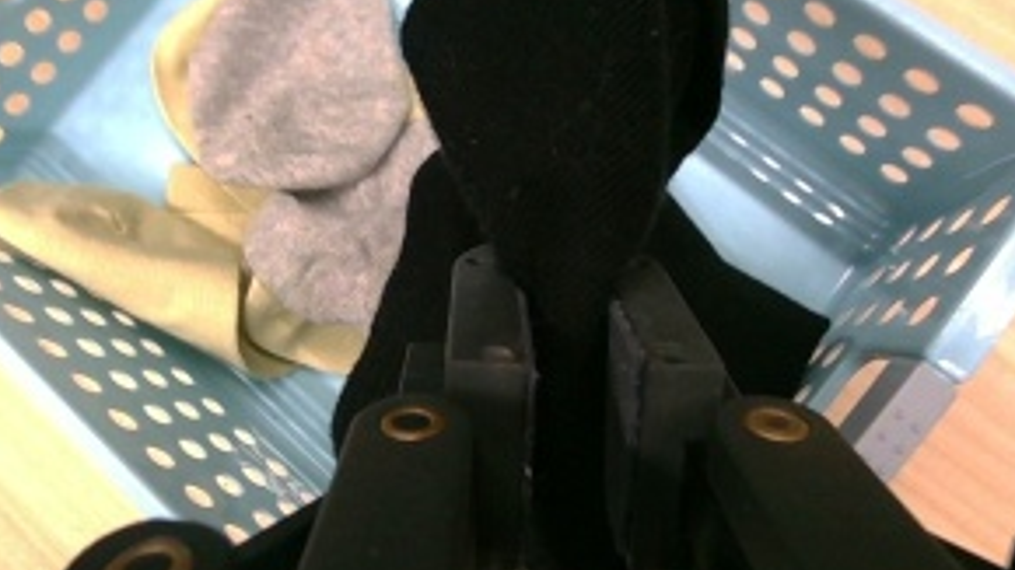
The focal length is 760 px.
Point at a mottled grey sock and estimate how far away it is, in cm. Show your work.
Position in the image: (299, 75)
Edges: (215, 15), (390, 15)
Span in the image = 390 - 215 = 175 px
Real span ≈ 6.0 cm
Depth = focal length · real span / span in the image = 760 · 6.0 / 175 = 26.1 cm
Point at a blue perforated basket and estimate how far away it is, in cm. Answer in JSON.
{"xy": [887, 183], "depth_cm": 23.5}
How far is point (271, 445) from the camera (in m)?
0.254
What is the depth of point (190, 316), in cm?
23.3
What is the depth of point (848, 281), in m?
0.245
